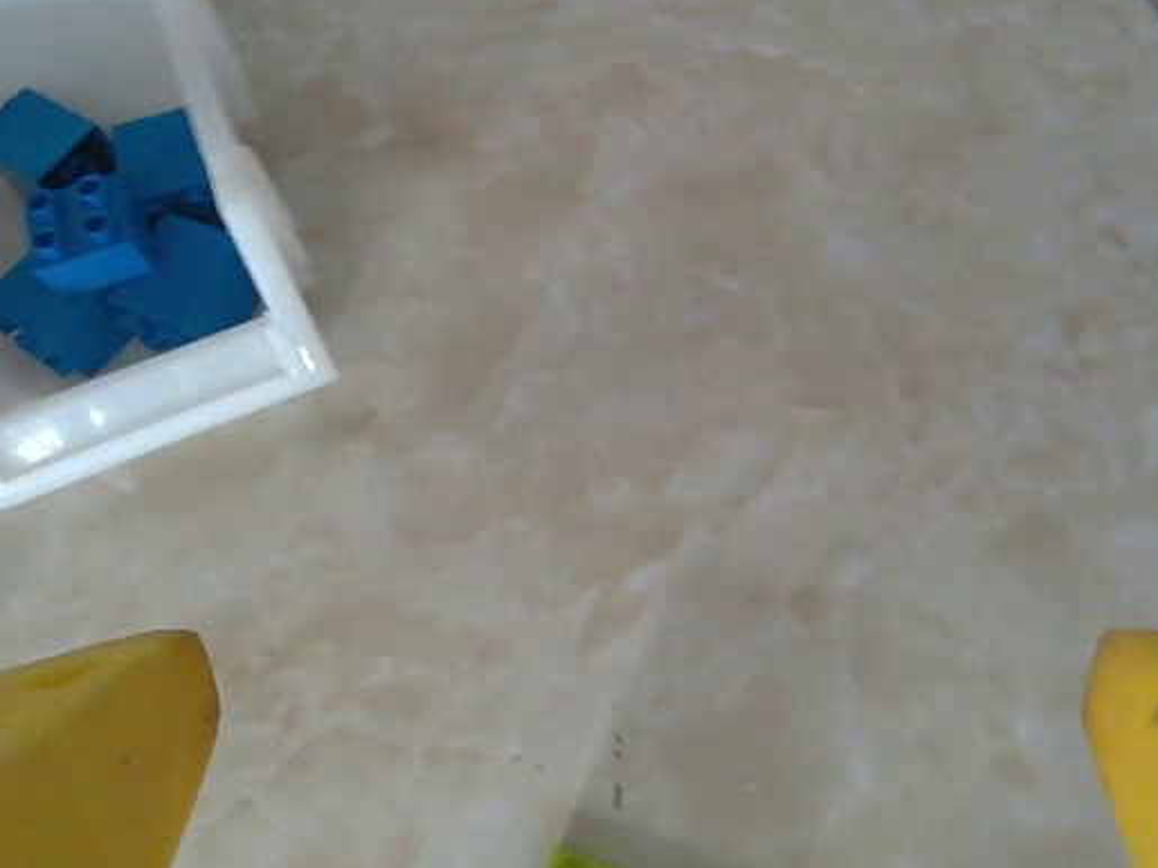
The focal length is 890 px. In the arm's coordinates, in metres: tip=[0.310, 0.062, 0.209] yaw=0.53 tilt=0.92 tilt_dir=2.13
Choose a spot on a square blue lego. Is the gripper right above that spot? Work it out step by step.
Square blue lego: at (86, 225)
Going straight down, the gripper lands at: (667, 751)
Offset right in the image ≈ -0.190 m
Offset up in the image ≈ 0.154 m
Image right, in the arm's axes = (cos(yaw), sin(yaw)) = (cos(0.53), sin(0.53)) = (0.863, 0.506)
Image up, in the arm's axes = (-sin(yaw), cos(yaw)) = (-0.506, 0.863)
Move = offset right × image right + offset up × image up = -0.190 × (0.863, 0.506) + 0.154 × (-0.506, 0.863) = (-0.242, 0.037) m
New position = tip + move = (0.310, 0.062) + (-0.242, 0.037) = (0.068, 0.099) m
Distance to move = √((-0.242)² + 0.037²) = 0.245 m
Lined up (within 0.02 m)? 0.245 ≥ 0.02, so no
